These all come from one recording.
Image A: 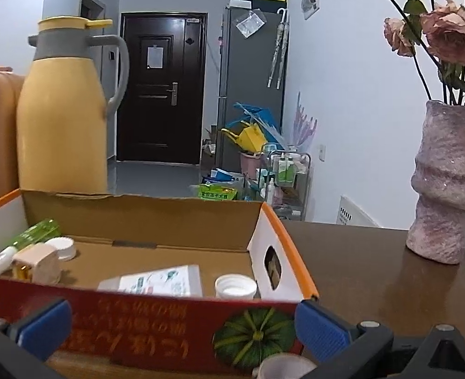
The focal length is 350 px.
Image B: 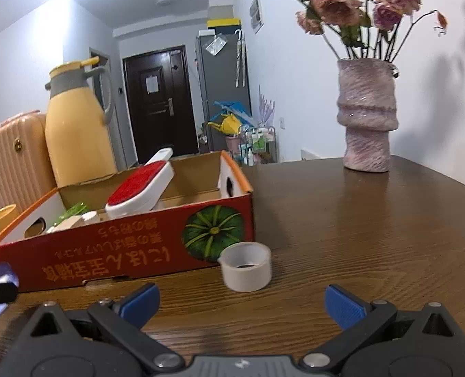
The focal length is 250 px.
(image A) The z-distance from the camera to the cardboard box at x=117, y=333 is 21.4 centimetres.
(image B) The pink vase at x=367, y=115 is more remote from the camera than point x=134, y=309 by 33.9 centimetres.
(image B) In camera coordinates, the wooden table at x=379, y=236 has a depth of 25.7 centimetres.
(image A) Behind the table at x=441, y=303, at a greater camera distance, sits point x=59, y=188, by 8.2 centimetres.
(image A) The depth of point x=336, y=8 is 160.7 centimetres.
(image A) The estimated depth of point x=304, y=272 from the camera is 25.6 centimetres.
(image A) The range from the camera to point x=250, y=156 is 268.3 centimetres.
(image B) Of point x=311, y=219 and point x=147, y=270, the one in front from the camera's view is point x=147, y=270.
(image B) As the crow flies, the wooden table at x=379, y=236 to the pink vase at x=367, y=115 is 28.2 centimetres.
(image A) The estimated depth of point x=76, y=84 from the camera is 42.9 centimetres.
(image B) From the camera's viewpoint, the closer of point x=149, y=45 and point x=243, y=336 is point x=243, y=336.
